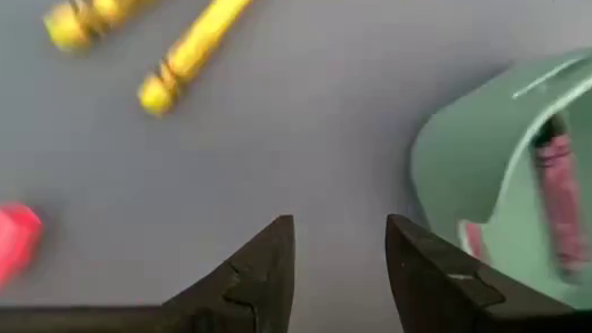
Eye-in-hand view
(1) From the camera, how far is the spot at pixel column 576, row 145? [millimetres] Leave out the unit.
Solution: 176
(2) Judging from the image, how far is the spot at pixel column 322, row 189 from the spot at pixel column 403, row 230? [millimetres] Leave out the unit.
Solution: 61
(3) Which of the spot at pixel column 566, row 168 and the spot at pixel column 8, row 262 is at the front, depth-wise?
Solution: spot at pixel column 8, row 262
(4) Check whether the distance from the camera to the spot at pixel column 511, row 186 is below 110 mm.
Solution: no
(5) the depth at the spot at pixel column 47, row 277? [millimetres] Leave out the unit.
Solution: 123
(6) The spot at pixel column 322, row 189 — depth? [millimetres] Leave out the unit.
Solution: 148
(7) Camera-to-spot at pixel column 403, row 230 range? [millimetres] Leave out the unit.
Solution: 90
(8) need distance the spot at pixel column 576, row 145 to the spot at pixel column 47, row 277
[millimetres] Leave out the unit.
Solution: 230
